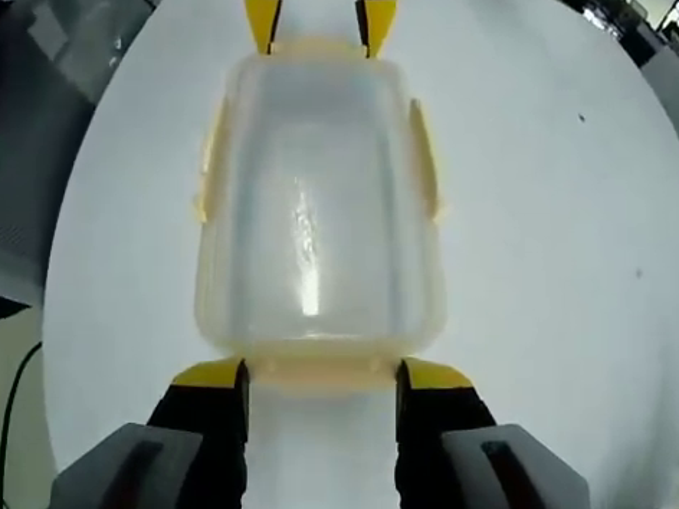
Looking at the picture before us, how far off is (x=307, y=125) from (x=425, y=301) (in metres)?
0.157

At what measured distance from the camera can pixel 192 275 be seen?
0.193 metres

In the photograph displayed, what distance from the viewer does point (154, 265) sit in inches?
7.53

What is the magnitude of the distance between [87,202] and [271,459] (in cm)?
25.5

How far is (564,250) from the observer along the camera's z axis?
0.734ft

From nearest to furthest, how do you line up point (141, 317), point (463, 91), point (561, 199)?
point (141, 317)
point (561, 199)
point (463, 91)

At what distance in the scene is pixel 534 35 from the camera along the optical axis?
33.3cm

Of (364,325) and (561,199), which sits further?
(561,199)

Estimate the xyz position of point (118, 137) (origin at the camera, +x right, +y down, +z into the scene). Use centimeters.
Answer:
(-20.8, -10.8, 21.7)

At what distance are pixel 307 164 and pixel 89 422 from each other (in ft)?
0.888

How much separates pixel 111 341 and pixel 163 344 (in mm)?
47

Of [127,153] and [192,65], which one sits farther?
[192,65]

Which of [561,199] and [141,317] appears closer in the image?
[141,317]

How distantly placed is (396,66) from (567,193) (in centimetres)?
21.5

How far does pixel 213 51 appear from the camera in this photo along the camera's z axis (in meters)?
0.253

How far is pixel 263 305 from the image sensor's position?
0.178 meters

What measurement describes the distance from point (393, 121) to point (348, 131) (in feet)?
0.138

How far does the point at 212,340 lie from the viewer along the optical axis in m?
0.179

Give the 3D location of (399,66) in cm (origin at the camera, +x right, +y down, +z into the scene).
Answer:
(6.3, -18.3, 25.7)

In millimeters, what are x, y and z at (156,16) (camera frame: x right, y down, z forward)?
(-257, -336, 274)

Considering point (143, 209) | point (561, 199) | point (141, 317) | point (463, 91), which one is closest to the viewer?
point (141, 317)

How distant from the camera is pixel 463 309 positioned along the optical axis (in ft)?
0.664

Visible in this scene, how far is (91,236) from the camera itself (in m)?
0.191
